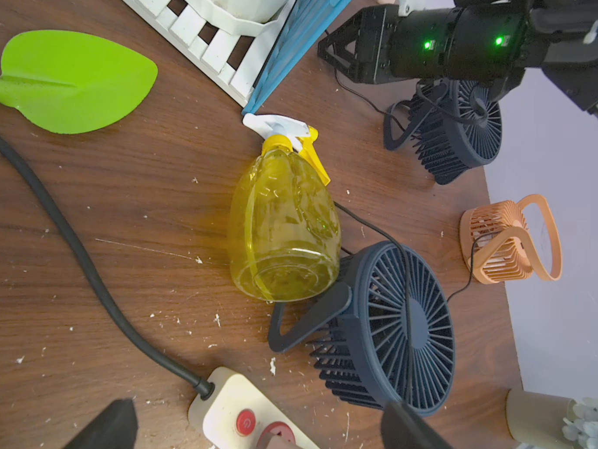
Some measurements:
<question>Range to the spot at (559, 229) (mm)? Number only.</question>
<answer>616</answer>
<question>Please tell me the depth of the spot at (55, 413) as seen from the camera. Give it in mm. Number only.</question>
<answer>156</answer>
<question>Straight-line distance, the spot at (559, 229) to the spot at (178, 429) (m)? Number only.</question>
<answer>0.708</answer>
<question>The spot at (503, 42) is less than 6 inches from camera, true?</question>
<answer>no</answer>
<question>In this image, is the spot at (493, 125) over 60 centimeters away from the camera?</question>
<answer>no</answer>
